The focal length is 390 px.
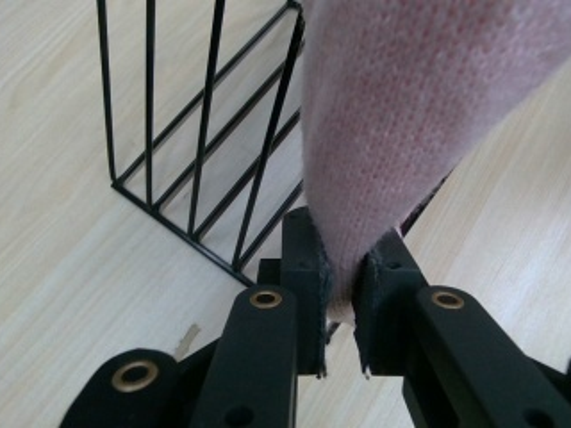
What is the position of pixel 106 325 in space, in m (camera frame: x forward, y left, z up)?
(0.220, 0.101, -0.063)

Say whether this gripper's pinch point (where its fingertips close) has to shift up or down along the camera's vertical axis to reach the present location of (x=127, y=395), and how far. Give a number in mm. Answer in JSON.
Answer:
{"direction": "down", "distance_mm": 17}

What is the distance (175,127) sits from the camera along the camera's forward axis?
0.262m

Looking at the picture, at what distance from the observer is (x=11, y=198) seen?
0.815 feet

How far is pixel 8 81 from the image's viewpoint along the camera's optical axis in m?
0.281

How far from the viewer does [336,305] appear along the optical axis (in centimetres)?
9.9

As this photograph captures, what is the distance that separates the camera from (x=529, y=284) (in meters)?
0.220

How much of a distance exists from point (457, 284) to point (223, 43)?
0.231 metres

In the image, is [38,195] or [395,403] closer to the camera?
[395,403]

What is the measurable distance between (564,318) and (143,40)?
0.334 meters

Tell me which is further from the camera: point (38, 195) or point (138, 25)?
point (138, 25)

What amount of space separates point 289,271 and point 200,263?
0.160m

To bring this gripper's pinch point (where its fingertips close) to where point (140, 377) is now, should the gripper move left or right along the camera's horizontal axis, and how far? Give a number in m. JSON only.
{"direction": "left", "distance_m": 0.035}

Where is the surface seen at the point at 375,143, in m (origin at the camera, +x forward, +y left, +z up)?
(0.068, -0.016, 0.012)

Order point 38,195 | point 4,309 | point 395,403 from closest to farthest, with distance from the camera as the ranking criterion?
point 395,403 → point 4,309 → point 38,195

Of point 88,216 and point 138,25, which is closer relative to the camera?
point 88,216

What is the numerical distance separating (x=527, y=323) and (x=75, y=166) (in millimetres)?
291

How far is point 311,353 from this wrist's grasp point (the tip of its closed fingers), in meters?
0.039

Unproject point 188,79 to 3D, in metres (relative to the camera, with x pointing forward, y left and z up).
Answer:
(0.276, 0.069, 0.095)

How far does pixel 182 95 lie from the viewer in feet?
0.891

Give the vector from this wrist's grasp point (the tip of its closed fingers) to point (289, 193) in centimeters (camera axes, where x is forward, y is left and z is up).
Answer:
(13.1, 1.0, 2.0)

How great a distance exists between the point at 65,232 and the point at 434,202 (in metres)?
0.228

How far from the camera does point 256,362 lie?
57 millimetres

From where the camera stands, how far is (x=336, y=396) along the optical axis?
0.670 feet

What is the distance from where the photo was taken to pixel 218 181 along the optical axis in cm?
24.8

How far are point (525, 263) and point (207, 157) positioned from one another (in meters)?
0.206

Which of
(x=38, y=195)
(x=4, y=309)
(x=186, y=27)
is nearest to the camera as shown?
(x=4, y=309)
